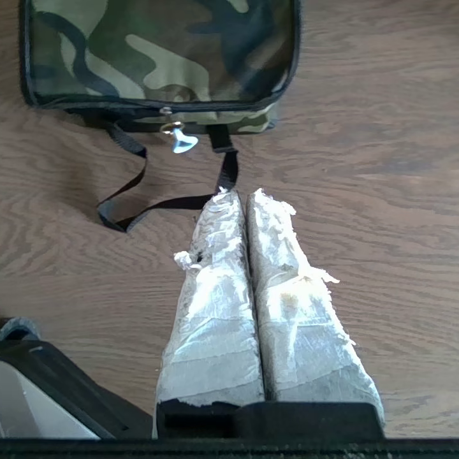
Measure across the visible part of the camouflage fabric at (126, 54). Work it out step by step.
True size ≈ 29.9 cm
Endpoints: (26, 54), (294, 54)
Size in pixels = 294 - 26 = 268 px
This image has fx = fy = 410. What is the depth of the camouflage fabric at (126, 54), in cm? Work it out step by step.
Distance from the camera = focal length × true size / size in pixels = 410 × 29.9 / 268 = 45.7 cm
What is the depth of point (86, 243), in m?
0.624
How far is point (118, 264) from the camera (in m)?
0.618
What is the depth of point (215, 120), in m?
0.480
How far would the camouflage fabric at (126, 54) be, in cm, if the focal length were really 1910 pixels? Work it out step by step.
Distance from the camera = focal length × true size / size in pixels = 1910 × 29.9 / 268 = 213.1 cm
